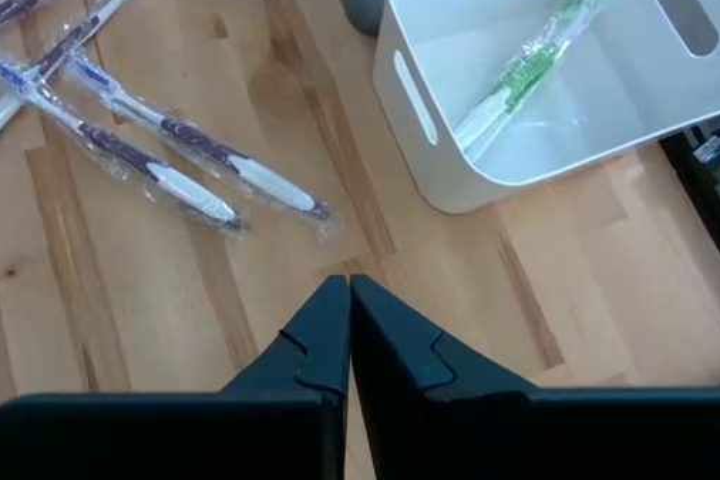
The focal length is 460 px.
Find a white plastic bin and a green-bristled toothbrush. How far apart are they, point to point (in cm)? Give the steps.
White plastic bin: at (631, 89), depth ≈ 32.6 cm
Green-bristled toothbrush: at (532, 64), depth ≈ 30.3 cm
Offset across the image ≈ 8.2 cm
Depth offset = 32.6 − 30.3 = 2.3 cm
Straight-line distance = √(offset across the image² + depth offset²) = √(8.2² + 2.3²) = 8.5 cm
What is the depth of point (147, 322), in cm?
26.6
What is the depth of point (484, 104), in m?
0.297
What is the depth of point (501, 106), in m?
0.293
